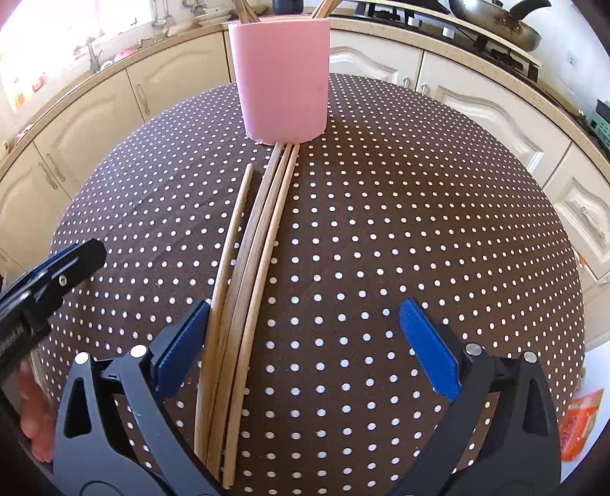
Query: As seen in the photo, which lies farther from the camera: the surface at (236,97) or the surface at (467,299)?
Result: surface at (236,97)
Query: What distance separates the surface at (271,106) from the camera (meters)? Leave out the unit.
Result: 0.166
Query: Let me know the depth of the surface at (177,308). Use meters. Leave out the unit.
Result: 0.115
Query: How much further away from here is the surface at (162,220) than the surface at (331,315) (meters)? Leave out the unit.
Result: 0.035
